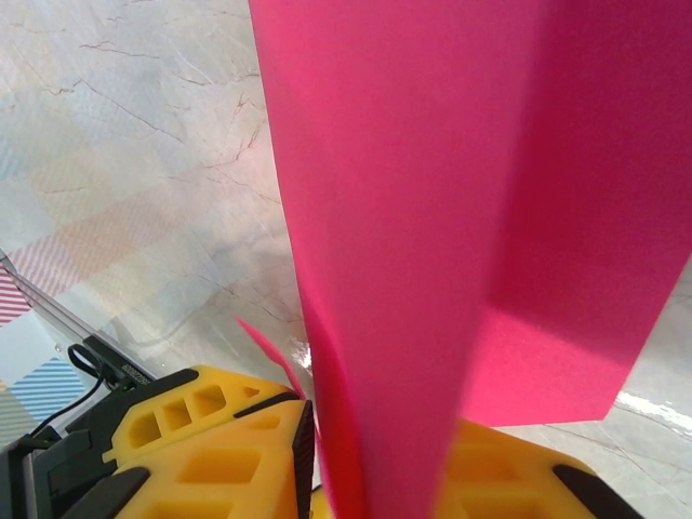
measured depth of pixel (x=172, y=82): 133 mm
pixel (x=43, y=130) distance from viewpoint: 218 mm
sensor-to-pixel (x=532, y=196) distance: 79 mm
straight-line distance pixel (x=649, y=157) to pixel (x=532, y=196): 19 mm
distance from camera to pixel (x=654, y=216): 71 mm
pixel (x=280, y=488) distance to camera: 59 mm
